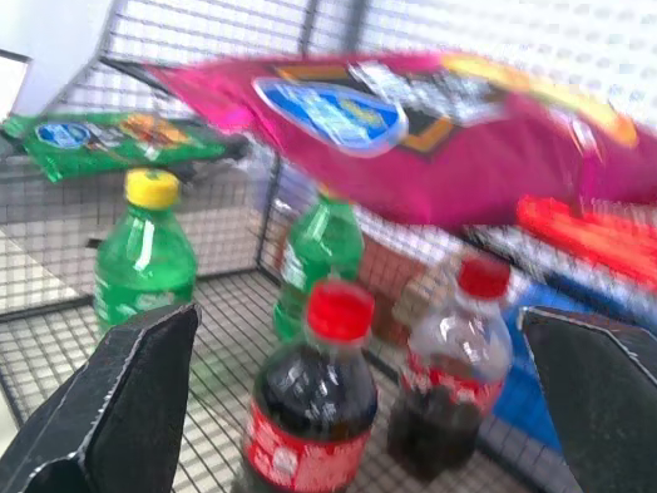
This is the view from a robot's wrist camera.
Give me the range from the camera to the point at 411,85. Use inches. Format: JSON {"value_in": 7.6}
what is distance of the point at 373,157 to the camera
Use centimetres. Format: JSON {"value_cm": 14.4}
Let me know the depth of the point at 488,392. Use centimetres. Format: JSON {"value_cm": 29.4}
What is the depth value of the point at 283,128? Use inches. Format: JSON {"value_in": 6.0}
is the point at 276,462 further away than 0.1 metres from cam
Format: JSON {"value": true}
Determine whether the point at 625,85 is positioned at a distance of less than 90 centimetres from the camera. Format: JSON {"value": true}
